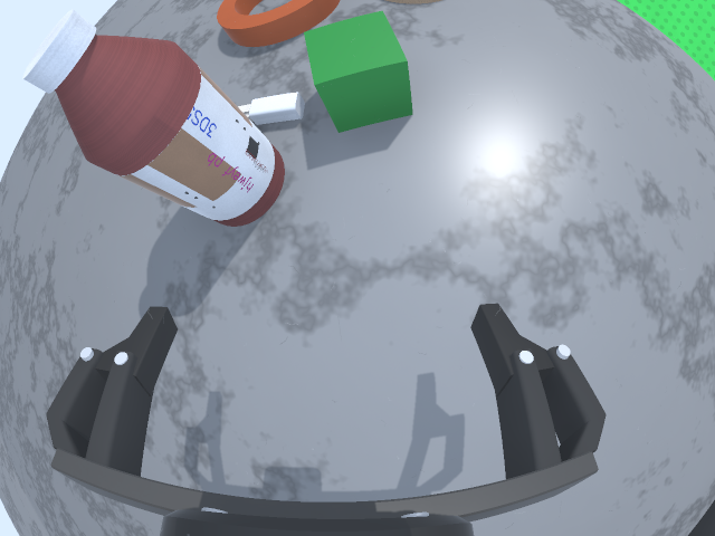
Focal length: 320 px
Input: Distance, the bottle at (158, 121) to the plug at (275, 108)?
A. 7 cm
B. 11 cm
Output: B
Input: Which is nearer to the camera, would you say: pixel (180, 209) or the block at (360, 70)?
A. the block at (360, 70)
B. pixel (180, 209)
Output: A
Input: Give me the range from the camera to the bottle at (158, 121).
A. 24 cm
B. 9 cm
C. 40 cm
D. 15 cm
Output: B
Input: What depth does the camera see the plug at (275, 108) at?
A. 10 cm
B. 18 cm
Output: B
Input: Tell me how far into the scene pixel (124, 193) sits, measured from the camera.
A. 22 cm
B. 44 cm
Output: A
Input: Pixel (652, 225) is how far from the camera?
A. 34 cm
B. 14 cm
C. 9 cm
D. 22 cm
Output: B
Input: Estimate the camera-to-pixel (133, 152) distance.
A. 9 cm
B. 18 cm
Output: A
